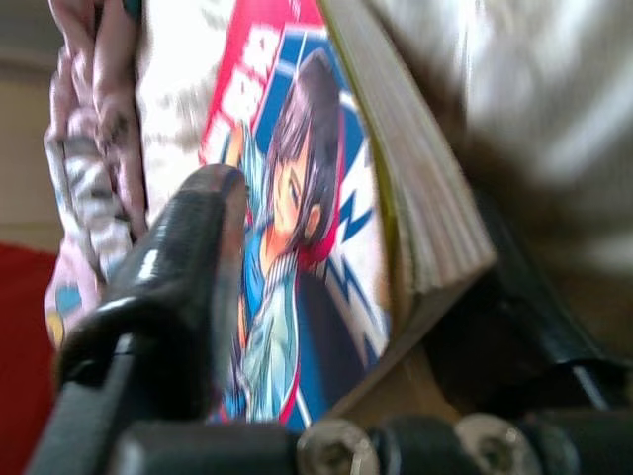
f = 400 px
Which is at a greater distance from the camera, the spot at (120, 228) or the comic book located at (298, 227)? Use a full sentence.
When the spot at (120, 228) and the comic book located at (298, 227) are compared by camera distance, the farther is the spot at (120, 228).
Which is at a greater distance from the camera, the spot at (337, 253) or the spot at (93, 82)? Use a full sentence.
When the spot at (337, 253) and the spot at (93, 82) are compared by camera distance, the farther is the spot at (93, 82).
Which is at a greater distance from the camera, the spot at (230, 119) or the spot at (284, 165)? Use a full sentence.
When the spot at (230, 119) and the spot at (284, 165) are compared by camera distance, the farther is the spot at (230, 119).
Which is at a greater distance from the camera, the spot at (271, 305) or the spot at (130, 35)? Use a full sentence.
When the spot at (271, 305) and the spot at (130, 35) are compared by camera distance, the farther is the spot at (130, 35).
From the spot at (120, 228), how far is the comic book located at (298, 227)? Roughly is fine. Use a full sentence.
As the crow flies, the spot at (120, 228) to the comic book located at (298, 227) is 36cm.
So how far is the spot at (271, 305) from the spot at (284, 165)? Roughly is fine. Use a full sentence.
The actual distance between the spot at (271, 305) and the spot at (284, 165) is close to 4cm.
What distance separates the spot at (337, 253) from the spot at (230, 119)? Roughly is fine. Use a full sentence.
The spot at (230, 119) lies at a distance from the spot at (337, 253) of about 12cm.
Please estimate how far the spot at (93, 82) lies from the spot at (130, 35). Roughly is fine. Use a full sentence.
As the crow flies, the spot at (93, 82) to the spot at (130, 35) is 7cm.
